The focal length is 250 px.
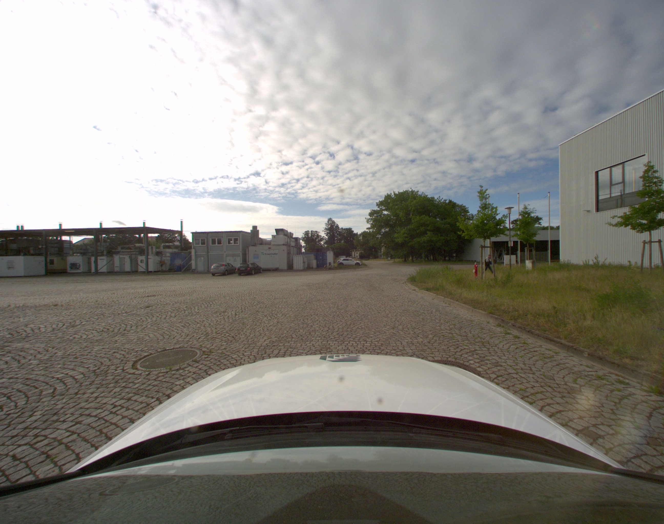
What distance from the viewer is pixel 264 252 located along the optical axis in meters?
35.8

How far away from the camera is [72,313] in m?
7.45

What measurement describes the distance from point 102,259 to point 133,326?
4674 cm

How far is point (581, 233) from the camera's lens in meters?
27.1

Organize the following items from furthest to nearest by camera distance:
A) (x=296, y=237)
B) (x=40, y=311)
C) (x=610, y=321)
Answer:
1. (x=296, y=237)
2. (x=40, y=311)
3. (x=610, y=321)

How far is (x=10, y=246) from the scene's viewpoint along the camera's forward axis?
4299cm

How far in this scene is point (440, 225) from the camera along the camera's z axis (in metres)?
44.8

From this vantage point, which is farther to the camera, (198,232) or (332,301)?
(198,232)

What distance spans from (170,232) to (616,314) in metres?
51.0

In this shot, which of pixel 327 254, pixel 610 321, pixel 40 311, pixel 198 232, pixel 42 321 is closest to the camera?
pixel 610 321

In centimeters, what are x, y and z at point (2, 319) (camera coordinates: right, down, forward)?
(-942, 164, 700)

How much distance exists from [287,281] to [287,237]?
22.6 metres

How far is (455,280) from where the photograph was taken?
42.0 ft

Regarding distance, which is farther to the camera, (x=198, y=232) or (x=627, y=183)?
(x=198, y=232)

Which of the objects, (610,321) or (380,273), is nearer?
(610,321)

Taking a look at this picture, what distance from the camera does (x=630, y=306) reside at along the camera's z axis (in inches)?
227

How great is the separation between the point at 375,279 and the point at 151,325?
15.4 meters

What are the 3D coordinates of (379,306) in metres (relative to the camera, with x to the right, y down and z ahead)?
(1.39, 1.47, 8.12)

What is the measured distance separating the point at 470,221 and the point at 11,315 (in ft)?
62.4

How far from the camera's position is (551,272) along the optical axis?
16470mm

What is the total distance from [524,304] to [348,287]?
8.29 m

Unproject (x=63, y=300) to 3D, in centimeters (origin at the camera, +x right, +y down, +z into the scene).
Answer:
(-1146, 166, 1043)

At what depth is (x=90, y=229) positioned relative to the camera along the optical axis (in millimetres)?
37022
